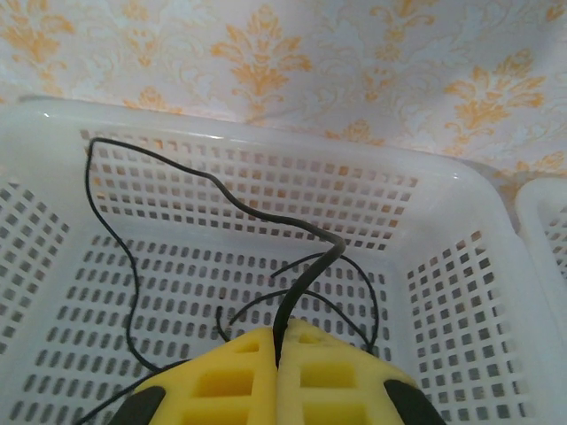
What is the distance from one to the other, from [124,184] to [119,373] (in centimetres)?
14.1

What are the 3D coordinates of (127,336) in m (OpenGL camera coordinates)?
(-0.109, -0.089, -0.249)

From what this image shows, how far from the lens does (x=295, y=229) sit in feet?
0.977

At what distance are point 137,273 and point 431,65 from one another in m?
0.254

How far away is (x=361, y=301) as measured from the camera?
0.285 m

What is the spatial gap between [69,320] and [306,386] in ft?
0.820

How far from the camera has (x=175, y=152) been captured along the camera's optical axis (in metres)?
0.252

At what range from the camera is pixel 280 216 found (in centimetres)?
28.6

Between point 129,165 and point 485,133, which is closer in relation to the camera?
point 485,133

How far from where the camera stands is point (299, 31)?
0.628 feet

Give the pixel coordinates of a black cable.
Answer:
[314,273]

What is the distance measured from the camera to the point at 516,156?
24.7 centimetres

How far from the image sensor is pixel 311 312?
0.904ft

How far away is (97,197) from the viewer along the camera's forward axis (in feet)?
0.947

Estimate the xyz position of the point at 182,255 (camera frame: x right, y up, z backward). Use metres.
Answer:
(-0.082, -0.035, -0.293)

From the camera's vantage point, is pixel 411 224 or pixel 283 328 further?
pixel 411 224

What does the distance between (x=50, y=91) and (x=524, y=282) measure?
327mm

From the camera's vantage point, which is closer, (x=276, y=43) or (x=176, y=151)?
(x=276, y=43)
